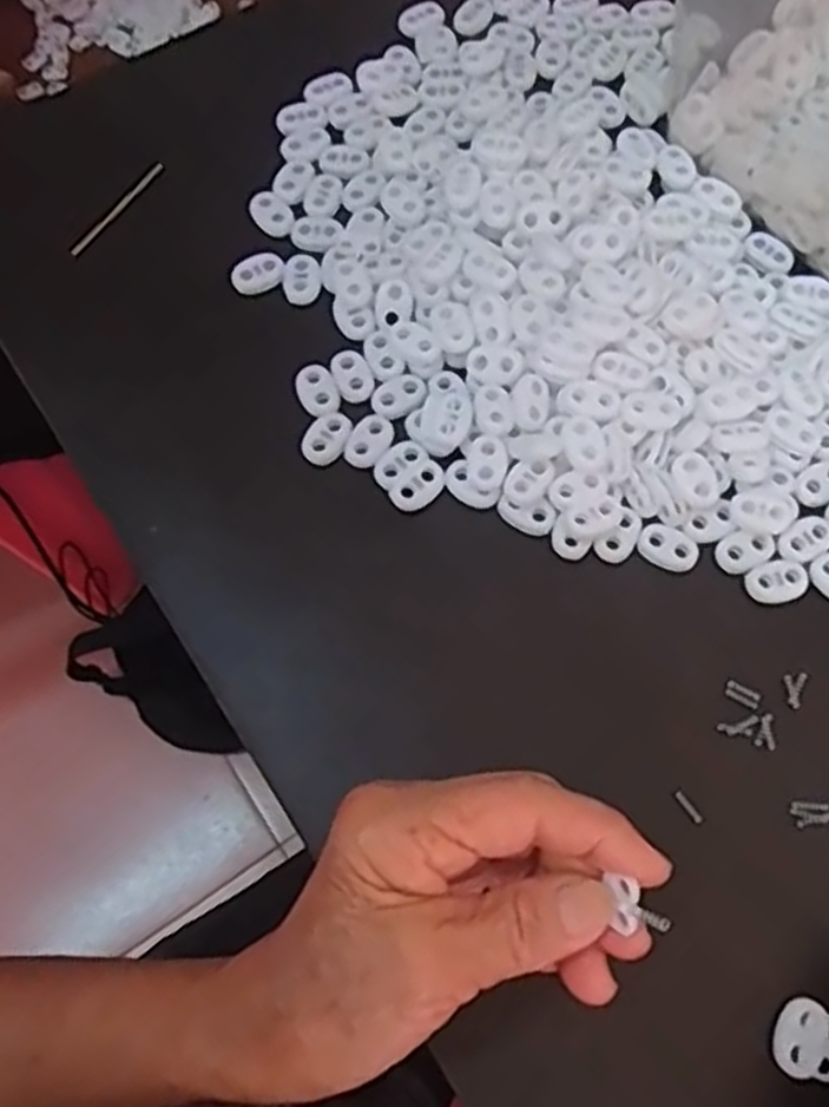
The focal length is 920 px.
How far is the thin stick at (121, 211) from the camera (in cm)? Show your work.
Edge pixels: (163, 163), (70, 257)
True size ≈ 5.7 cm
Apparent size = √((163 − 70)² + (257 − 163)²) = 132 px
Depth = focal length × true size / apparent size = 920 × 5.7 / 132 = 39.7 cm
